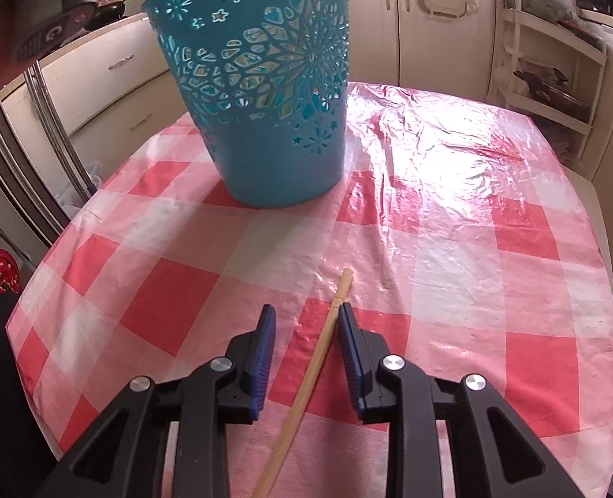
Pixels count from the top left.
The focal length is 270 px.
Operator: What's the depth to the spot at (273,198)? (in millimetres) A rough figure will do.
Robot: Looks like 179 millimetres.
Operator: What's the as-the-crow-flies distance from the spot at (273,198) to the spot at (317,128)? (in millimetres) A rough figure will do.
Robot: Roughly 56 millimetres in a straight line.
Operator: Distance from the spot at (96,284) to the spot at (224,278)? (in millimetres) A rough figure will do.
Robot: I'd say 114 millimetres.
